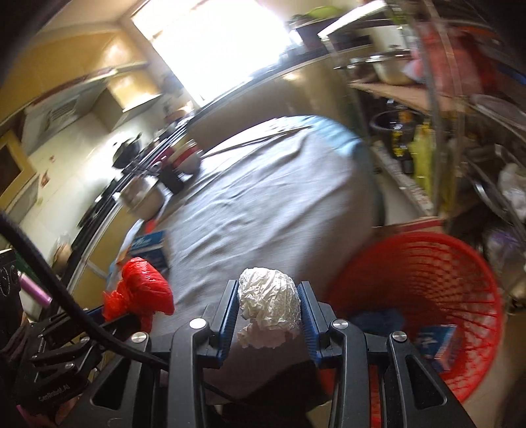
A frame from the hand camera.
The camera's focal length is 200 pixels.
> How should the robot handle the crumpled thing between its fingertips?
Grip it lightly so that it doesn't get squashed or torn.
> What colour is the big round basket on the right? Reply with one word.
Red
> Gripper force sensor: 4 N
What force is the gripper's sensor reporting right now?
4 N
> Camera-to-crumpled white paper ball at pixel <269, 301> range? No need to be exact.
About 10 centimetres from the camera.
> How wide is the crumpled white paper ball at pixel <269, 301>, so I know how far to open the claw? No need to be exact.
Looks like 3 centimetres.
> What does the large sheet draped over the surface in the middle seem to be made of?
It looks like it is made of fabric.
